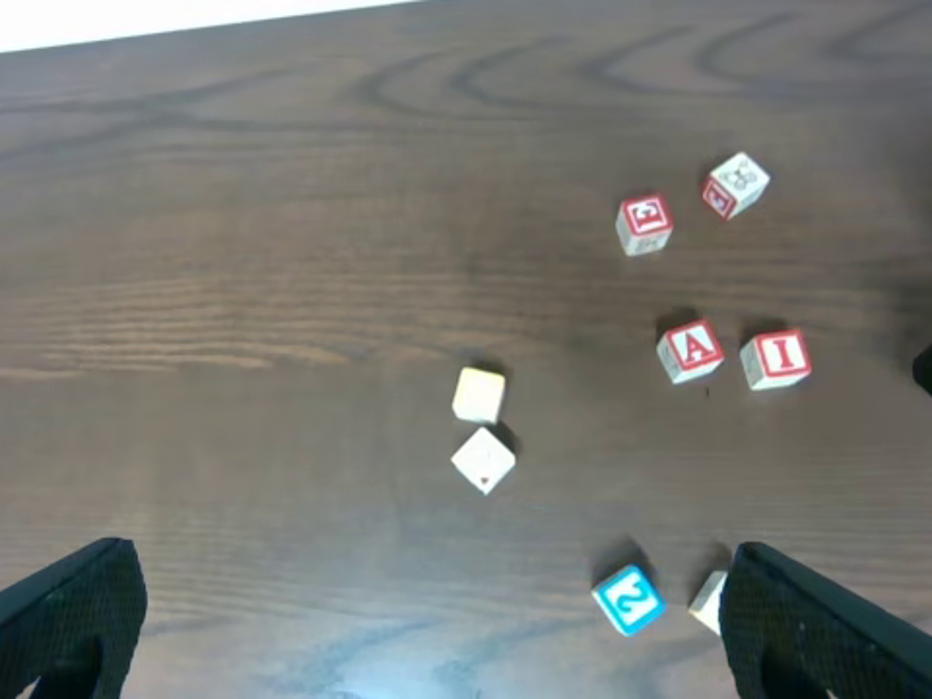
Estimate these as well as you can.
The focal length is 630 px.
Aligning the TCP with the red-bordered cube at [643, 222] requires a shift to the right.
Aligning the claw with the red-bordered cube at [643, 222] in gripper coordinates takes 15.5 centimetres right and 4.4 centimetres down.
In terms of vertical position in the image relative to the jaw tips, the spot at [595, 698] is further down.
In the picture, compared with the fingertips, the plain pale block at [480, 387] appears higher.
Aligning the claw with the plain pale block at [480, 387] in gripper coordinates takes 3.7 centimetres right and 13.8 centimetres down.
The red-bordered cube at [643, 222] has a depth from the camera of 45.0 centimetres.
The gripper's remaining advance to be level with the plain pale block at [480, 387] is 30.2 centimetres.
